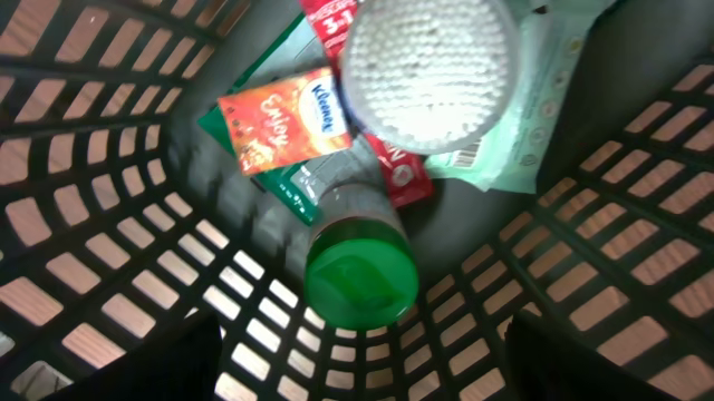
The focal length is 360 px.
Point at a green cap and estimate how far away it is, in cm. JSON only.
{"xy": [359, 280], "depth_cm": 20.7}
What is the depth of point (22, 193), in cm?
16.8
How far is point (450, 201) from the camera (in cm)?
28.1
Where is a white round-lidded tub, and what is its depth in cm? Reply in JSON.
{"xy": [430, 71], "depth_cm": 16.6}
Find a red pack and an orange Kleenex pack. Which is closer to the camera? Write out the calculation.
Red pack: at (402, 172), depth ~ 25.2 cm
Orange Kleenex pack: at (285, 116), depth ~ 22.4 cm
Comparison: 22.4 < 25.2
Closer: orange Kleenex pack
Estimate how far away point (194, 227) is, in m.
0.261
